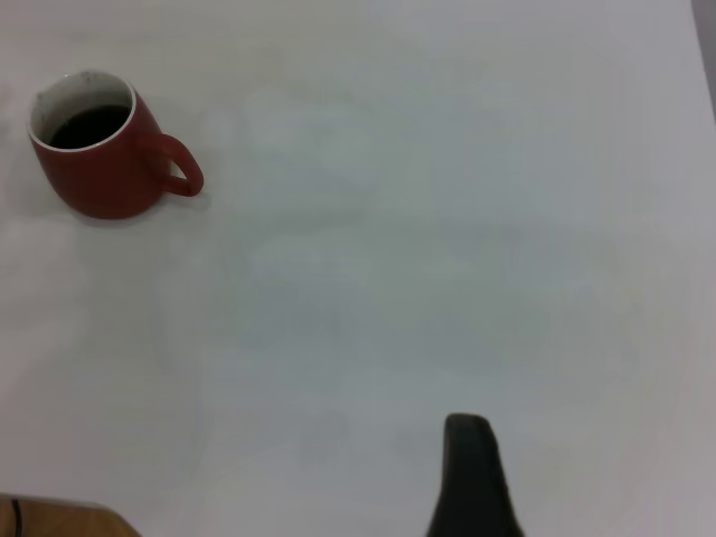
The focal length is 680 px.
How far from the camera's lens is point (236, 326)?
52.5cm

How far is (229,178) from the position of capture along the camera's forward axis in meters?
0.592

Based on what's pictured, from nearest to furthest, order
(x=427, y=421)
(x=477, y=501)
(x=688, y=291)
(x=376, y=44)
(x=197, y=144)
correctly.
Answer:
(x=477, y=501), (x=427, y=421), (x=688, y=291), (x=197, y=144), (x=376, y=44)

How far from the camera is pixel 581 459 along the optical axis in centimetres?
47.7

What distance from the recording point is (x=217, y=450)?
480 millimetres

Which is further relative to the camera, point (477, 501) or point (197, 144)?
point (197, 144)

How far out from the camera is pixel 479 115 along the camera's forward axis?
2.052ft

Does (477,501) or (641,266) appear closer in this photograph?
(477,501)

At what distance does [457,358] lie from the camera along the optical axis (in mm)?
512

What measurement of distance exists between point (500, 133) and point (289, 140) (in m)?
0.190

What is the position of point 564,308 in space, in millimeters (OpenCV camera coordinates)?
(165, 26, 532)

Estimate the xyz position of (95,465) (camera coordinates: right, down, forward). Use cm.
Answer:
(-17.7, 13.3, 47.5)

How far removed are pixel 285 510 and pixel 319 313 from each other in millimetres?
147

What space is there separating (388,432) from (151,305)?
20.9 centimetres

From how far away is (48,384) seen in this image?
504mm

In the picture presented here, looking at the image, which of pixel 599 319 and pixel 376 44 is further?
pixel 376 44

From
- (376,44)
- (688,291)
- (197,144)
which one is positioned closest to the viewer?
(688,291)

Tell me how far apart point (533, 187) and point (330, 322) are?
0.214 m

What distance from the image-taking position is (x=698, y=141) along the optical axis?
2.002 ft

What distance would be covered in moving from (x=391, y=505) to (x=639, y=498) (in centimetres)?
16.8

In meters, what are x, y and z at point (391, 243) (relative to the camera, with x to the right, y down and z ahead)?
(0.032, -0.026, 0.561)

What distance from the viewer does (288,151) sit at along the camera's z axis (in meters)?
0.606

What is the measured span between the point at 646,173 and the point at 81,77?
47.2 cm
